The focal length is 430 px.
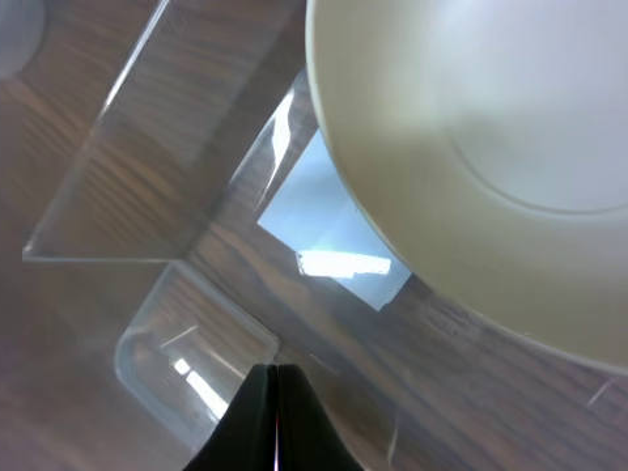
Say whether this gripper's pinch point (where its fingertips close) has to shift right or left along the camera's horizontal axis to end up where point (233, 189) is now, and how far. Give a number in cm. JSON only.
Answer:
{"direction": "left", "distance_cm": 3.0}

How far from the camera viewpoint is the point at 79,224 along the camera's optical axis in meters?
0.228

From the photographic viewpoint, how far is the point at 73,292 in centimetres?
23.1

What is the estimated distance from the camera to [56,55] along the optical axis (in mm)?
228

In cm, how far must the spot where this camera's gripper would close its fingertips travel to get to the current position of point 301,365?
11.3

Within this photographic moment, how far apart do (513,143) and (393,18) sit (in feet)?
0.228

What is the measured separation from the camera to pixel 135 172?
220 millimetres

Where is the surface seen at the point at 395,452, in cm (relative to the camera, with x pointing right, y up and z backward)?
(3.7, -9.8, -19.7)

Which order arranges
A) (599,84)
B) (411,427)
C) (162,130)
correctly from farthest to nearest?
(162,130)
(411,427)
(599,84)

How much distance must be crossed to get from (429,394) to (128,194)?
0.179m

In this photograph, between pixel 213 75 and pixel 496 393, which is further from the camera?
pixel 213 75

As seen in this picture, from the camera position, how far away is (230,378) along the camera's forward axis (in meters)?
0.212

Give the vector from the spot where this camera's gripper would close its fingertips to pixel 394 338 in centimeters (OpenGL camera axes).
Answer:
(4.6, -1.1, -10.0)

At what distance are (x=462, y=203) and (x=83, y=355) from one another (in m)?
0.215

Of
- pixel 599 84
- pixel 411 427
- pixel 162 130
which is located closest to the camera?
pixel 599 84

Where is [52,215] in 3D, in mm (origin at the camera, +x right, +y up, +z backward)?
(-152, 12, -232)

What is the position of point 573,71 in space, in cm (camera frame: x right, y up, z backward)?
(9.8, 6.3, -17.1)

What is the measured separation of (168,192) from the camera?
0.710ft

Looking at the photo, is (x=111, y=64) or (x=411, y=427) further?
(x=111, y=64)

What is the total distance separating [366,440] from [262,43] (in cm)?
19.4

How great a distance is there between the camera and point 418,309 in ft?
0.630

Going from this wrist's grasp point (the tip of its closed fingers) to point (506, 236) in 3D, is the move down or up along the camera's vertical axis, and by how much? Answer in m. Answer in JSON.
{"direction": "up", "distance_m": 0.034}

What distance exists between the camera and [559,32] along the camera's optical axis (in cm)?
17.3

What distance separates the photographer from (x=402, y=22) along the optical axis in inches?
6.95

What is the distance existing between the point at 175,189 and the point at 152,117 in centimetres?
4.1

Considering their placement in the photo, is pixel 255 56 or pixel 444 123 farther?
pixel 255 56

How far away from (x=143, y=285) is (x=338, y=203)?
0.114 metres
